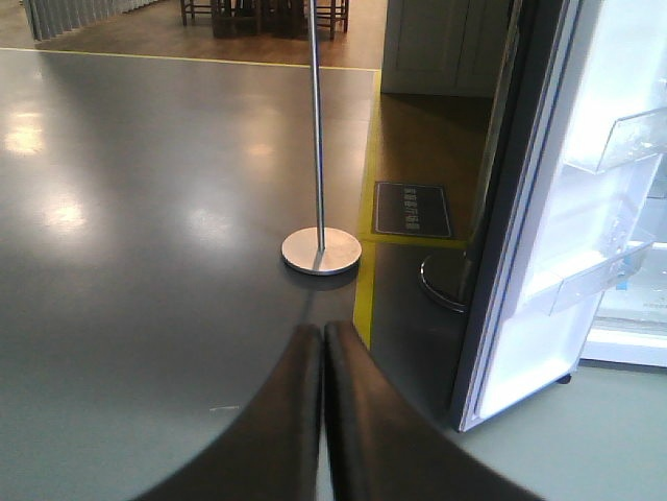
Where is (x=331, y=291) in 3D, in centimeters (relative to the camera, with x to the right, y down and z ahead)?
(3.3, 19.9, 159.0)

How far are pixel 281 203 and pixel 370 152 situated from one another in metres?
0.670

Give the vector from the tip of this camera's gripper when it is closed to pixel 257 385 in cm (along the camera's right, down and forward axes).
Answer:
(-15.5, 35.8, 114.9)

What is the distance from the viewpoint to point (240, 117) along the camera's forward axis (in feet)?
9.689

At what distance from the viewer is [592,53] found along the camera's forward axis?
0.688m

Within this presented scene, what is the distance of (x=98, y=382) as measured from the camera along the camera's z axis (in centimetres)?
128.1

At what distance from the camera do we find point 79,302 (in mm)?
1544

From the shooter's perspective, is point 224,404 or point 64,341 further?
point 64,341

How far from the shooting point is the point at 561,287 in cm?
94.3

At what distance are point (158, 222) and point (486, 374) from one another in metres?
1.348

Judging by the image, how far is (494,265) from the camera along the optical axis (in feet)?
2.925

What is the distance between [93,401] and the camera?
4.041 feet

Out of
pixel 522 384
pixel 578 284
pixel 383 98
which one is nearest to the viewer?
pixel 578 284

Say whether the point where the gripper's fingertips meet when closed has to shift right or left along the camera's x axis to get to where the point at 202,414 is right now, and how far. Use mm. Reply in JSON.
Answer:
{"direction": "left", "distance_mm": 273}

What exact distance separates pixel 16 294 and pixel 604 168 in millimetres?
1589

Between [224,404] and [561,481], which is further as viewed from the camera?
[224,404]

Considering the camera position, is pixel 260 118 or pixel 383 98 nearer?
pixel 260 118

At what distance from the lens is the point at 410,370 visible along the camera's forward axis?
1.314m

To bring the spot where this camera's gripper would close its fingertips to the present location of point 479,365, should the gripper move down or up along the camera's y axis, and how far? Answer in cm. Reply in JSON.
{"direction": "down", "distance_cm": 23.7}

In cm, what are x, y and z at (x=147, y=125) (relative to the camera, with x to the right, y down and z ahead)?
(-94.4, -55.2, 281.8)

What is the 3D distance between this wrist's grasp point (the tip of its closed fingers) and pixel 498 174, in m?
0.790

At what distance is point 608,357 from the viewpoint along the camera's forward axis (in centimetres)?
132.2

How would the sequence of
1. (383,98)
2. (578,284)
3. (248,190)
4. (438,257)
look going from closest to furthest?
(578,284)
(438,257)
(248,190)
(383,98)

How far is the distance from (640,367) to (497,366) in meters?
0.545

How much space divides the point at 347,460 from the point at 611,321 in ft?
4.792

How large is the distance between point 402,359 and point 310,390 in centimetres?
131.8

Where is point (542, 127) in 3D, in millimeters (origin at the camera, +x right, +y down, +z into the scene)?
(322, -145, 755)
